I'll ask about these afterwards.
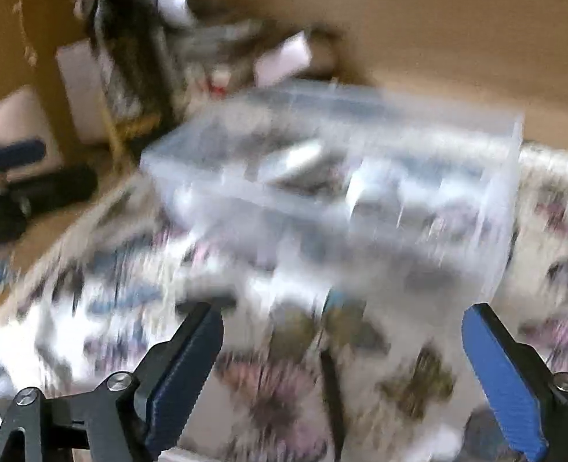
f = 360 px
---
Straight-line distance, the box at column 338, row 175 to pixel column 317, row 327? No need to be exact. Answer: 159 mm
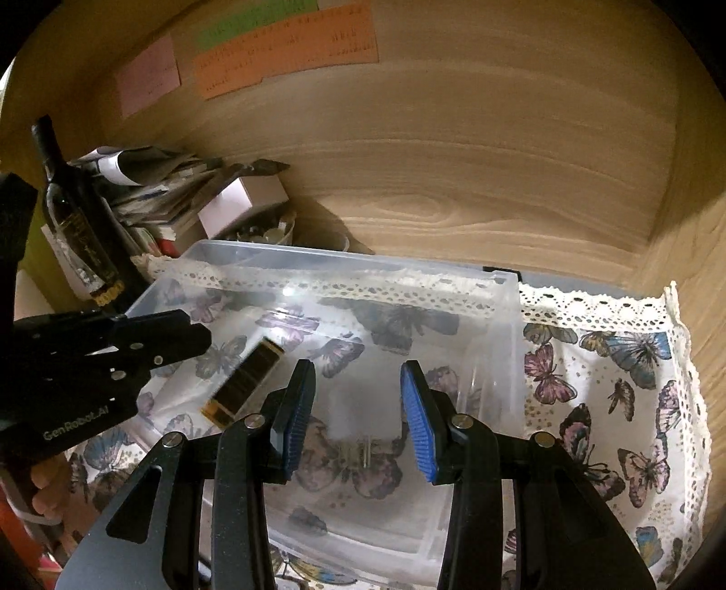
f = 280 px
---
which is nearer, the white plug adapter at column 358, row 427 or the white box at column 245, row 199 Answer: the white plug adapter
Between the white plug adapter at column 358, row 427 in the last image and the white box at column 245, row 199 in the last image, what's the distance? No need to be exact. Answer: 212 mm
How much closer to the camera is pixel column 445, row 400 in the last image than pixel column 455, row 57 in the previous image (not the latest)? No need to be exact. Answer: 234 mm
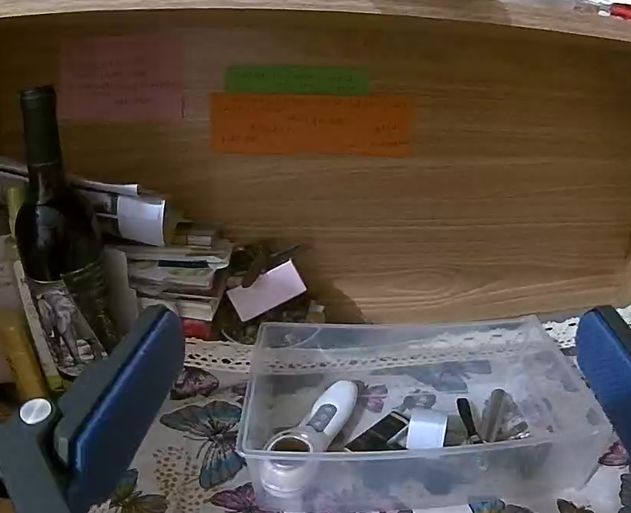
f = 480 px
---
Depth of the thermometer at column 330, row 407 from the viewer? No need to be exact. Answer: 391 mm
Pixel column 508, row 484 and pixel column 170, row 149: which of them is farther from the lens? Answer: pixel column 170, row 149
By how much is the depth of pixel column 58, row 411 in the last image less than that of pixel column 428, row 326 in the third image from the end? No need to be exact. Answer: 119 mm
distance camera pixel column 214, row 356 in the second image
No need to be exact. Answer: 217 mm
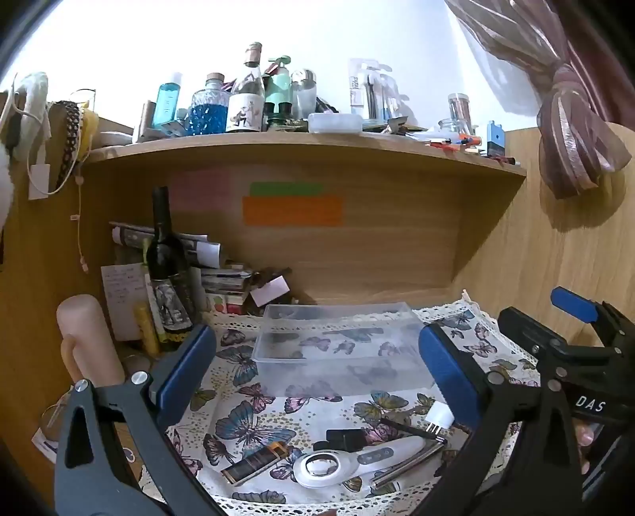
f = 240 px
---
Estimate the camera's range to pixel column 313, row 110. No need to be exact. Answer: 362 mm
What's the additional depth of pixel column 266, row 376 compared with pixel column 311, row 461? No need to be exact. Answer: 106 mm
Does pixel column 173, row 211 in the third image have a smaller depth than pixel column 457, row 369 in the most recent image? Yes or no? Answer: no
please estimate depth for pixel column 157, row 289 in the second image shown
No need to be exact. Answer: 185 mm
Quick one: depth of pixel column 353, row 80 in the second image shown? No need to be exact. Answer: 193 mm
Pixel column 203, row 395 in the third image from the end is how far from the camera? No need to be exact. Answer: 189 mm
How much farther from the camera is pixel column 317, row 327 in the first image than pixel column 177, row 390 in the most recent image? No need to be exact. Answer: 146 mm
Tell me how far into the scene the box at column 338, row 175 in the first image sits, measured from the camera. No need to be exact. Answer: 323 mm
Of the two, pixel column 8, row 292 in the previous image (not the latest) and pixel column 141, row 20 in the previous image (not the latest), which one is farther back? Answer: pixel column 8, row 292 in the previous image (not the latest)
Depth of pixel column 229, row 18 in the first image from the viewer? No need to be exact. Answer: 396 mm
